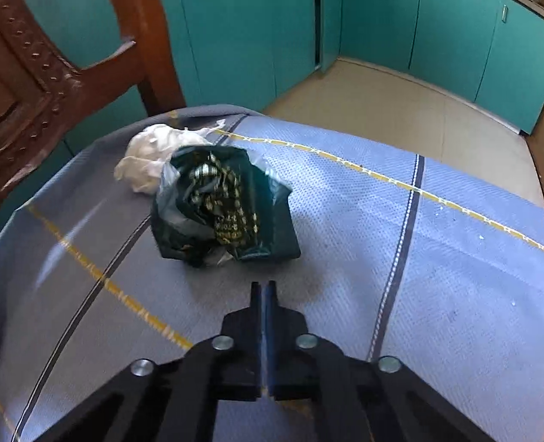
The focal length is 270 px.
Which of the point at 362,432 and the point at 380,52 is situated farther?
the point at 380,52

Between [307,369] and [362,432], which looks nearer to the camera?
[362,432]

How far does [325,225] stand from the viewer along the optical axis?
0.160 metres

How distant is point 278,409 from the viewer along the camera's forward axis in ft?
0.328

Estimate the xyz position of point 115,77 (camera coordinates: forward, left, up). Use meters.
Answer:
(0.177, 0.136, 0.126)

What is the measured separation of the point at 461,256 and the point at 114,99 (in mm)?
294

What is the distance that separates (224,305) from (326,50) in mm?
1406

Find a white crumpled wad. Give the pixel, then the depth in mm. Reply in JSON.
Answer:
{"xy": [148, 155], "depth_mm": 168}

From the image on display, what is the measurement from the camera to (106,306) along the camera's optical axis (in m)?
0.137

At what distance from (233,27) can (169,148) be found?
2.221ft

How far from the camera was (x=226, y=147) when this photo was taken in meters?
0.128

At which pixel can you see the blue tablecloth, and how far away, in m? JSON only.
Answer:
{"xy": [440, 254], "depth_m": 0.140}

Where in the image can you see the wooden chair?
[10, 86]

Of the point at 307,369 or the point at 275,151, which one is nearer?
the point at 307,369

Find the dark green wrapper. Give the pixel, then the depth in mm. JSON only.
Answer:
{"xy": [225, 207], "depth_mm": 124}

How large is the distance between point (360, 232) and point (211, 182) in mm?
92

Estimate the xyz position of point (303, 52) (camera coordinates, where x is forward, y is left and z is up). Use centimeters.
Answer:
(100.1, -14.6, 75.0)

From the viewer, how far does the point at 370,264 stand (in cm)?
14.2

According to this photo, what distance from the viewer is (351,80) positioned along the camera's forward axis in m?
1.198

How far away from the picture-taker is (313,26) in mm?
955

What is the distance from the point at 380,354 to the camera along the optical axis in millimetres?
110
